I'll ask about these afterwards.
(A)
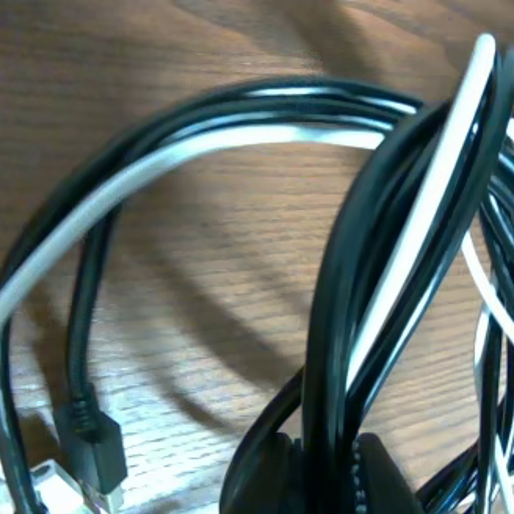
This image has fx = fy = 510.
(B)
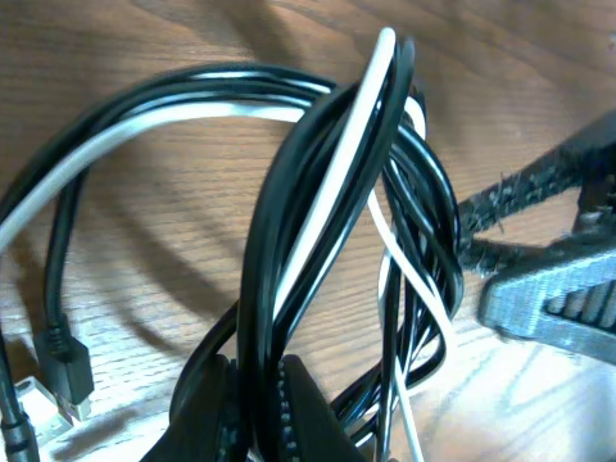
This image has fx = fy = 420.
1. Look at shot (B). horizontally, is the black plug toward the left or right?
Left
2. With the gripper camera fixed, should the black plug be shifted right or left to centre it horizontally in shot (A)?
Right
